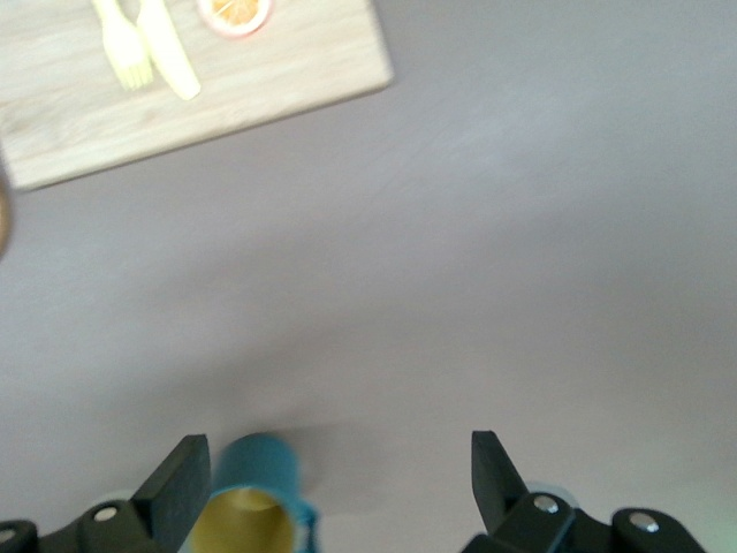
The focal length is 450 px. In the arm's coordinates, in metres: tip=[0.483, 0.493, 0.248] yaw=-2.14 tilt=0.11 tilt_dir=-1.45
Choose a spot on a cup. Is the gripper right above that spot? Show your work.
Cup: pixel (255, 513)
Going straight down, the gripper lands at: (334, 329)
Offset right in the image ≈ -0.076 m
Offset up in the image ≈ -0.166 m
Image right, in the arm's axes = (cos(yaw), sin(yaw)) = (cos(-2.14), sin(-2.14)) = (-0.539, -0.842)
Image up, in the arm's axes = (-sin(yaw), cos(yaw)) = (0.842, -0.539)
Move = offset right × image right + offset up × image up = -0.076 × (-0.539, -0.842) + (-0.166) × (0.842, -0.539) = (-0.099, 0.153) m
Target = tip + move = (0.483, 0.493) + (-0.099, 0.153) = (0.384, 0.646) m
Length of the move = √((-0.099)² + 0.153²) = 0.182 m
Lined up (within 0.02 m)? 0.182 ≥ 0.02, so no
